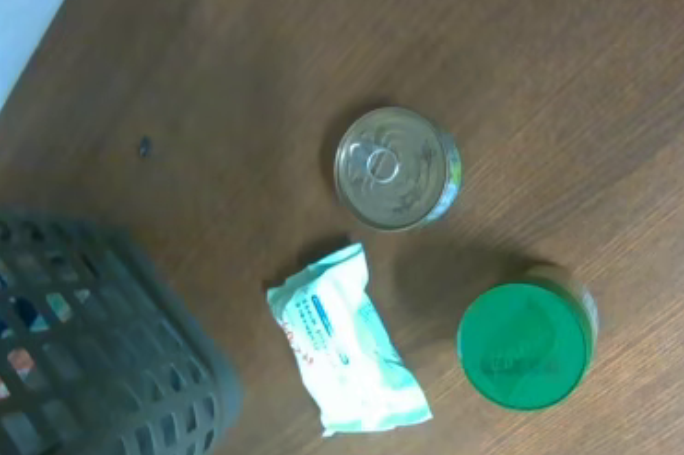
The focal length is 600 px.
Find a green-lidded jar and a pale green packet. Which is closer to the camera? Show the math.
Green-lidded jar: at (528, 330), depth ~ 29.6 cm
Pale green packet: at (356, 376), depth ~ 38.3 cm
Comparison: 29.6 < 38.3
Closer: green-lidded jar
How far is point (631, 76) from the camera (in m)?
0.341
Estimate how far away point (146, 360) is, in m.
0.405
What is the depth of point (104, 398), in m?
0.354
